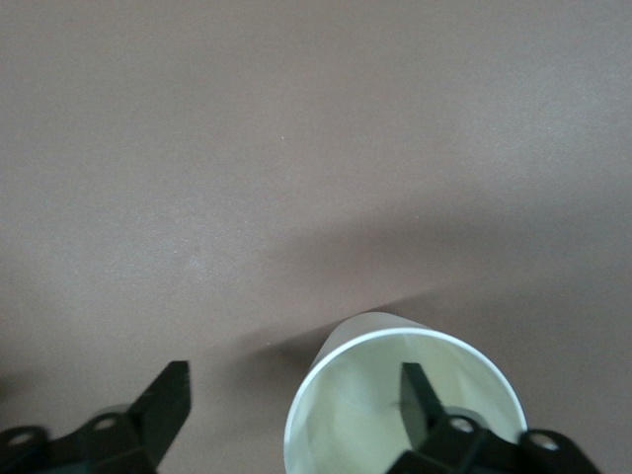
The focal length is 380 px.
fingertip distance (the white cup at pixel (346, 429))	45 mm
